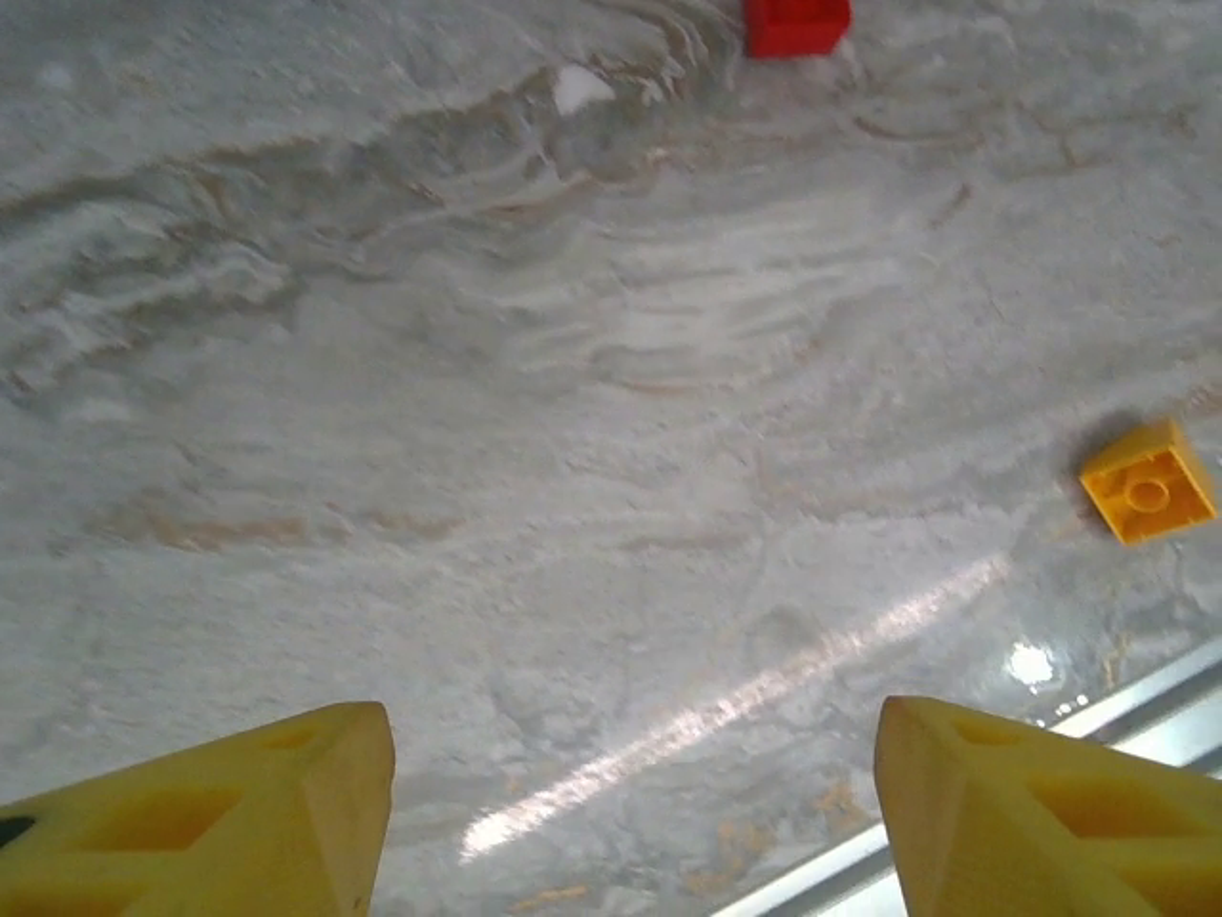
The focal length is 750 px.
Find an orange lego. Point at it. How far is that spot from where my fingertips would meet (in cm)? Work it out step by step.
Where the fingertips would meet: at (630, 741), depth ~ 9.3 cm
Orange lego: at (1148, 482), depth ~ 27.3 cm
Ahead = object depth - fingertip depth = 27.3 - 9.3 = 18.0 cm
Right of the fingertips ~ 19.3 cm
Down from the fingertips ~ -2.7 cm
Straight-line distance = sqrt(ahead**2 + right**2 + down**2) = sqrt(18.0**2 + 19.3**2 + (-2.7)**2) = 26.5 cm
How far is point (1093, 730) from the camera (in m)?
0.286
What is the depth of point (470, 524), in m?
0.265
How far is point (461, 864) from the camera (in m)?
0.262
